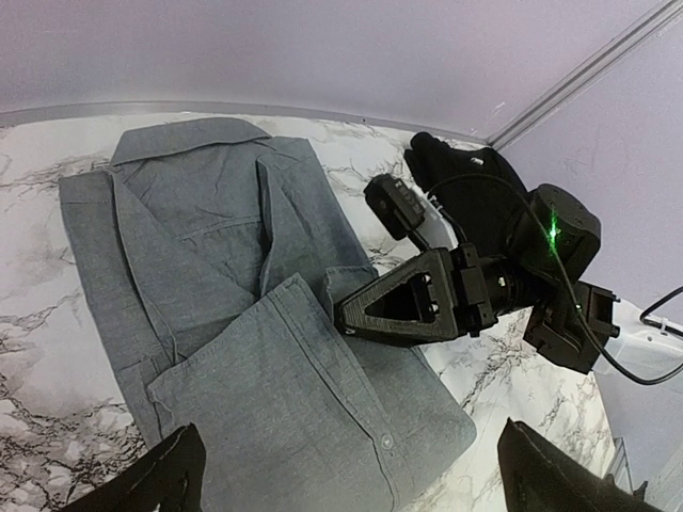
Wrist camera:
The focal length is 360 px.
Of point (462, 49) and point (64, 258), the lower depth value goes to point (64, 258).
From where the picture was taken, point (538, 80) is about 55.9 centimetres away.
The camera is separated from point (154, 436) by 21.2 centimetres.
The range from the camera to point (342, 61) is 39.5 centimetres.
